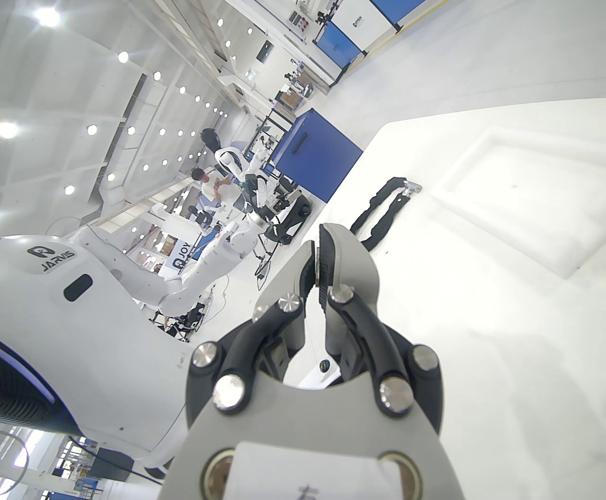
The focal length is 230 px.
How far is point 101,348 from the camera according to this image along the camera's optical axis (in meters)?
0.35

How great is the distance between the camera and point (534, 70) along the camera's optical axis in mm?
1115

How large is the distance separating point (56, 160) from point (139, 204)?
2256mm

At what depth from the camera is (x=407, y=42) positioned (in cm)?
294.2

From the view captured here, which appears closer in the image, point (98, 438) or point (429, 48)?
point (98, 438)

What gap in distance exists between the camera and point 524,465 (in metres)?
0.18

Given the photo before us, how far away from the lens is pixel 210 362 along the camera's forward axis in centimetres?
6.8

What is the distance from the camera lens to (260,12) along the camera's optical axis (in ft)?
14.40

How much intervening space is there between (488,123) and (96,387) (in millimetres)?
845

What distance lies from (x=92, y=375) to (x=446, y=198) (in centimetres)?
65.7

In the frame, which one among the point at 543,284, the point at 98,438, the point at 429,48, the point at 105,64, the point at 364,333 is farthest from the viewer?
the point at 105,64

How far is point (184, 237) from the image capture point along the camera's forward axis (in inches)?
209.83

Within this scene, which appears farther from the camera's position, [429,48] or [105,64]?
[105,64]

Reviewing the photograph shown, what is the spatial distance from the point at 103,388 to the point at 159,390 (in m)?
0.09

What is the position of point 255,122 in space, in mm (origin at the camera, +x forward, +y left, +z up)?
(6020, 1291, 3091)

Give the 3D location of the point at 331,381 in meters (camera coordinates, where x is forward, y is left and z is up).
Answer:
(0.391, -0.048, -0.251)

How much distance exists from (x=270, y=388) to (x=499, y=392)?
30.8 cm

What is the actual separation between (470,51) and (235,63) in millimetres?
6199

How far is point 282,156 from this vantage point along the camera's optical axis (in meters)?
1.33

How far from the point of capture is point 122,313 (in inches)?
16.54

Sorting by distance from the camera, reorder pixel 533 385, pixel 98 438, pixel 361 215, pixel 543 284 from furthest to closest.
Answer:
pixel 361 215
pixel 98 438
pixel 543 284
pixel 533 385

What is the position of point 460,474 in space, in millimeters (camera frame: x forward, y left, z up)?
(213, -163, -246)
